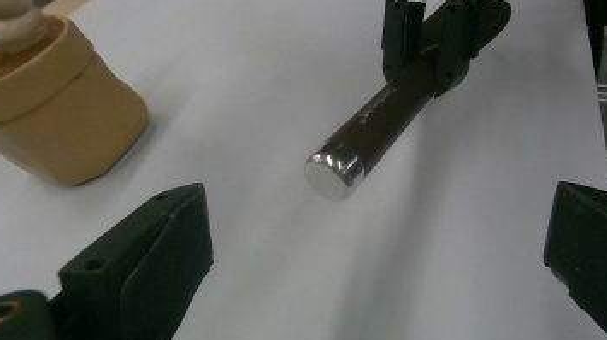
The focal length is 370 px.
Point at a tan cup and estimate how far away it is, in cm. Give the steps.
Pixel: (60, 115)
Edge pixels: (14, 66), (107, 169)
Apparent size = sqrt((107 - 14)^2 + (169 - 66)^2) = 139 px
True size: about 7.4 cm
Distance from the camera = focal length * true size / apparent size = 370 * 7.4 / 139 = 19.7 cm
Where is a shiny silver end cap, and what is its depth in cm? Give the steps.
Pixel: (334, 168)
Edge pixels: (316, 152), (353, 189)
Apparent size = sqrt((353 - 316)^2 + (189 - 152)^2) = 52 px
True size: about 1.8 cm
Distance from the camera = focal length * true size / apparent size = 370 * 1.8 / 52 = 12.8 cm
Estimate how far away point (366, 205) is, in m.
0.204
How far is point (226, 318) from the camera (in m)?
0.173
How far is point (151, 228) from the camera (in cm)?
7.0
